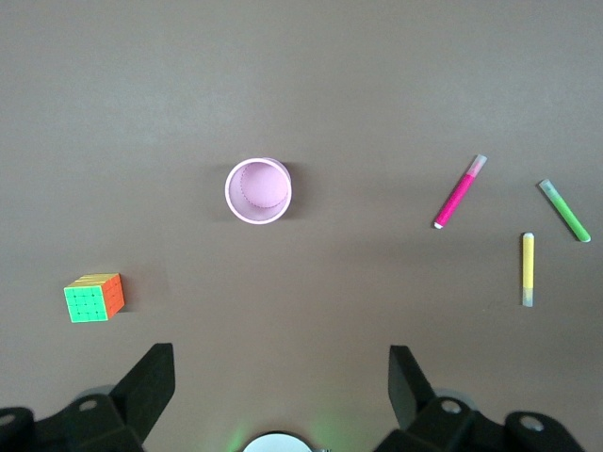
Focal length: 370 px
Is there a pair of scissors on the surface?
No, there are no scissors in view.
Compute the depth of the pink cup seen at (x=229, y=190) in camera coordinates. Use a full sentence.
The depth of the pink cup seen at (x=229, y=190) is 19.5 inches.
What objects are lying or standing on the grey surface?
A puzzle cube, a cup and three markers.
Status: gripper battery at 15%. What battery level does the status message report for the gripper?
The gripper battery is at 15%.
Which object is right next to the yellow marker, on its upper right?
The green marker.
